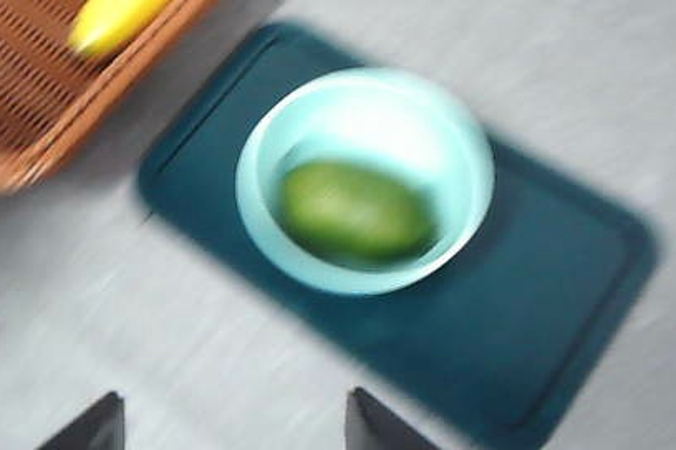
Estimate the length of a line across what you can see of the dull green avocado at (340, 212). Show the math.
True size ≈ 8.3 cm
Edges: (276, 191), (430, 242)
Apparent size = √((430 − 276)² + (242 − 191)²) = 162 px
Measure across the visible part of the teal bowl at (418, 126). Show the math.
True size ≈ 12.0 cm
Edges: (282, 99), (444, 261)
Apparent size = √((444 − 282)² + (261 − 99)²) = 229 px
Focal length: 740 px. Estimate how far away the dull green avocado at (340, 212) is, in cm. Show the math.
Distance from the camera = focal length × true size ÷ apparent size = 740 × 8.3 ÷ 162 = 37.9 cm
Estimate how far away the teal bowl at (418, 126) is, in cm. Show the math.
Distance from the camera = focal length × true size ÷ apparent size = 740 × 12.0 ÷ 229 = 38.8 cm
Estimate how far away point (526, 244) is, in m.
0.413
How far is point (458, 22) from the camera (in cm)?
47.1
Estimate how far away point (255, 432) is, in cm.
39.2
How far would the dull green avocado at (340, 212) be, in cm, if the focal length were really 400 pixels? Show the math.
Distance from the camera = focal length × true size ÷ apparent size = 400 × 8.3 ÷ 162 = 20.5 cm
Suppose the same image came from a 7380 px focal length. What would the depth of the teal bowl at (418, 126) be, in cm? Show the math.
Distance from the camera = focal length × true size ÷ apparent size = 7380 × 12.0 ÷ 229 = 386.7 cm
